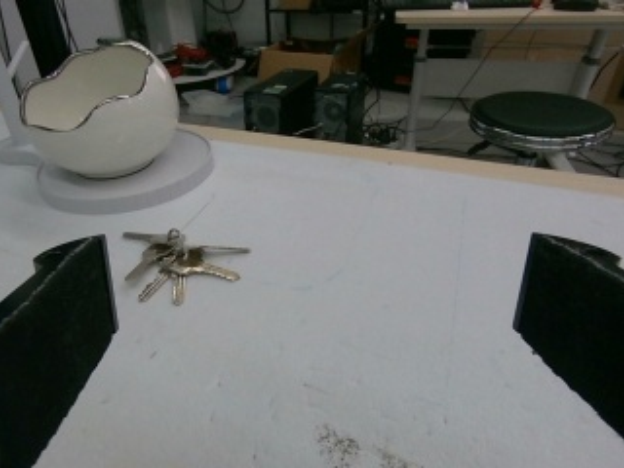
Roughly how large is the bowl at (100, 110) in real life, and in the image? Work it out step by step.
Physical size ≈ 12.5 cm
Edge pixels: (36, 147), (170, 79)
Apparent size = √((170 − 36)² + (147 − 79)²) = 150 px
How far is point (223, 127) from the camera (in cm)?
243.6
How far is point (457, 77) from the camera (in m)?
1.78
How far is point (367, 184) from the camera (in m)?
0.38
